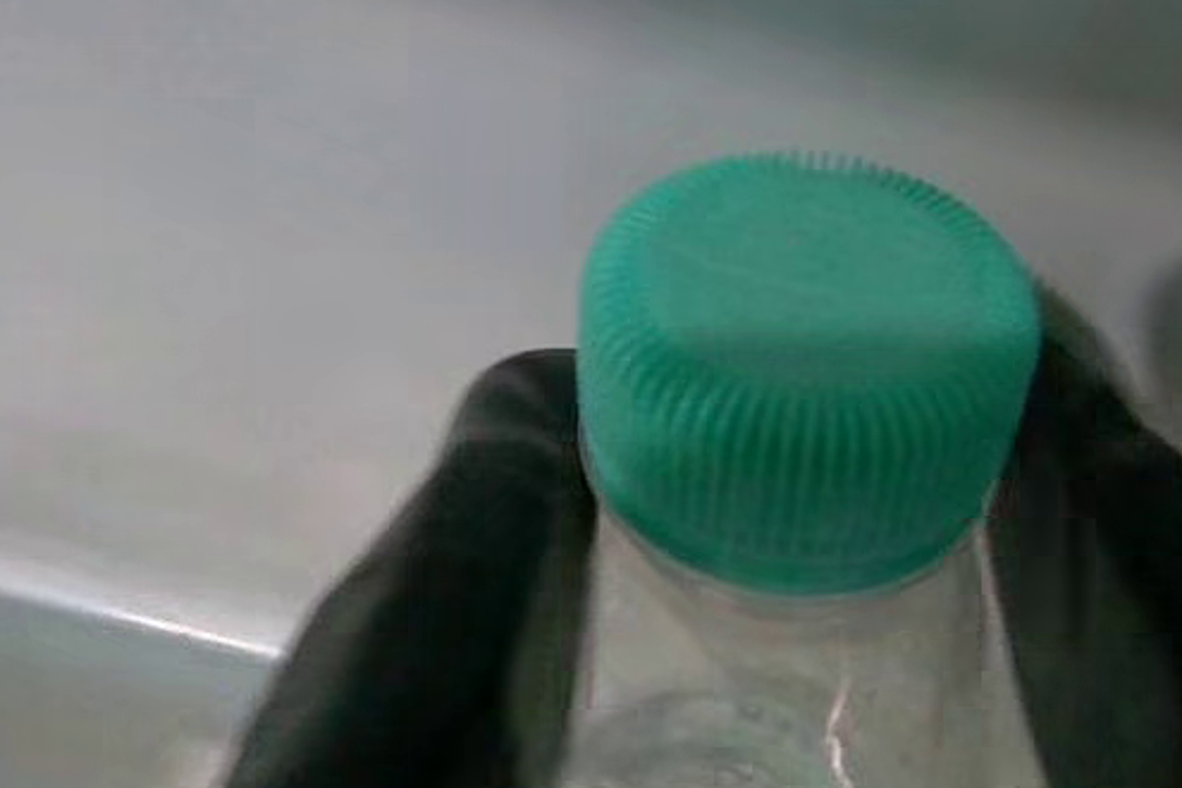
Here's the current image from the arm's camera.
The distance from the camera to the green ribbed cap is 7 cm.
Edge to edge, the green ribbed cap spans 3 cm.
